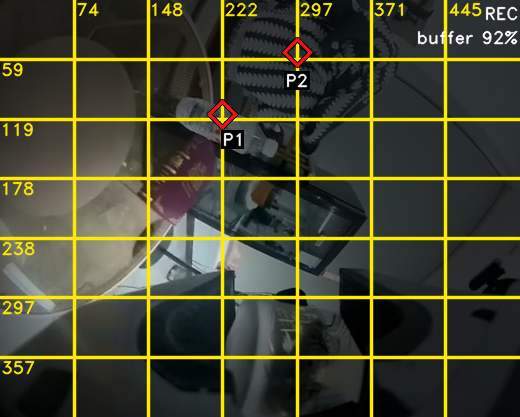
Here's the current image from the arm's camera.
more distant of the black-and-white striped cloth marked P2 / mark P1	the black-and-white striped cloth marked P2
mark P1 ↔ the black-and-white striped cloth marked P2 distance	16.2 in
